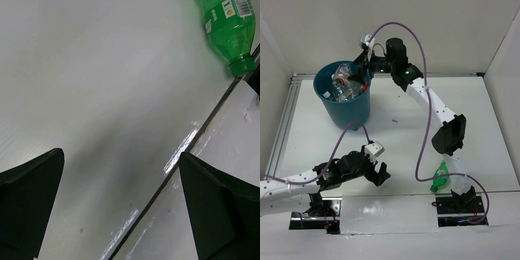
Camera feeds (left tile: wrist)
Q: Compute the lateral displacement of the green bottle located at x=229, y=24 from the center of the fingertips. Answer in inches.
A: Estimate: 5.3 inches to the right.
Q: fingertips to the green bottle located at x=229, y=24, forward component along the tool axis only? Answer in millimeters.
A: That'd be 198 millimeters.
